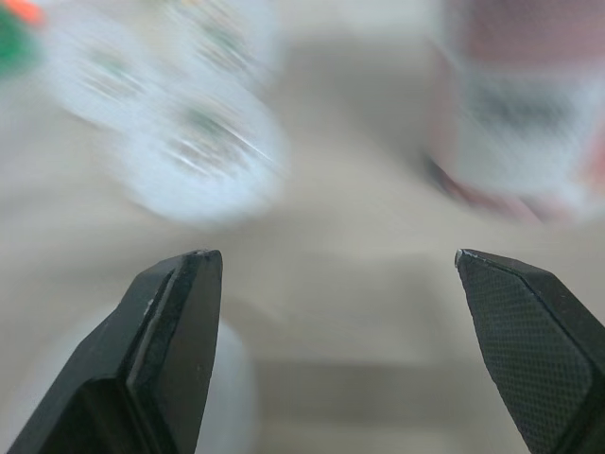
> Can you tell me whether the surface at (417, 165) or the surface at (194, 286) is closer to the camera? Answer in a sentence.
The surface at (194, 286) sits closer.
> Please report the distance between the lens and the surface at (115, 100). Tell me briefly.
212 mm, roughly.
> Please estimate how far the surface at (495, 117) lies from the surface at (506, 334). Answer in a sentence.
I'd say 73 mm.
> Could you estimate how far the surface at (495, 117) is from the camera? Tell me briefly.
Somewhere near 118 mm.
